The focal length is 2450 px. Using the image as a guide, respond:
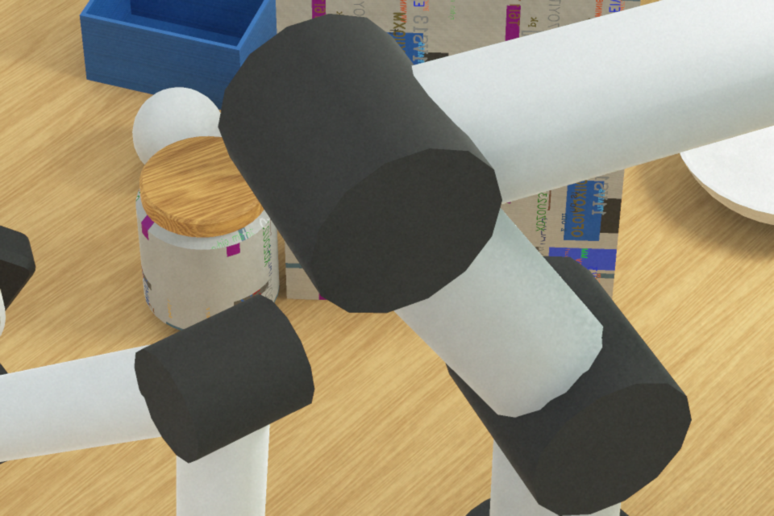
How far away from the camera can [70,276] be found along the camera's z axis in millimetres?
1603

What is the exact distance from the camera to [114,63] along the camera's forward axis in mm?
1723

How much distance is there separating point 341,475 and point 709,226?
0.33 metres

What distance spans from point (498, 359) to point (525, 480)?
9.6cm

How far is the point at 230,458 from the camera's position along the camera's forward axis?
1.05 meters

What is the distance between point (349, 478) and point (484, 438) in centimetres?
8.8

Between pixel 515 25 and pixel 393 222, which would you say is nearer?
pixel 393 222

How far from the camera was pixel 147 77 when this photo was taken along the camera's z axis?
1.72m

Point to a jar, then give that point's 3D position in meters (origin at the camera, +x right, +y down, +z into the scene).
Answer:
[201,234], at (-0.113, -0.015, 1.500)

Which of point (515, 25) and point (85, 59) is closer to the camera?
point (515, 25)

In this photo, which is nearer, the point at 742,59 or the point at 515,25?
the point at 742,59

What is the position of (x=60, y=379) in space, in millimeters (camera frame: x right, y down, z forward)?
(-147, 55, 1106)

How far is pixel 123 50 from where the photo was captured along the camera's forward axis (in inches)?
67.39

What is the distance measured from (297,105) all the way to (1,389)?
203mm

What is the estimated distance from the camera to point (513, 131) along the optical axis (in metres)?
1.09

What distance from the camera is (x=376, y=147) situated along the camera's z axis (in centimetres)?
104.3

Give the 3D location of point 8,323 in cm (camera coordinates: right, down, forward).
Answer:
(-24.3, 4.2, 157.2)

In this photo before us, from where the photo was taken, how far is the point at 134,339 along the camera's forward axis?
156.2cm
